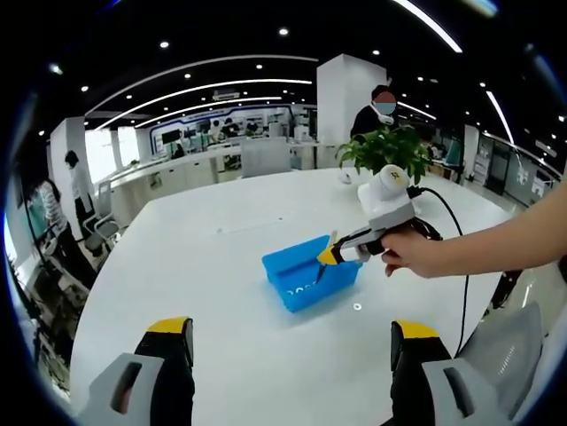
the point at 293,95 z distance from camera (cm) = 458.4
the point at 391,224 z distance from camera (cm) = 21.4
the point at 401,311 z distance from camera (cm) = 28.9
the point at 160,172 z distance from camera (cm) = 198.0
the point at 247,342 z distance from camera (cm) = 25.8
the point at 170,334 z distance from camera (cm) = 6.9
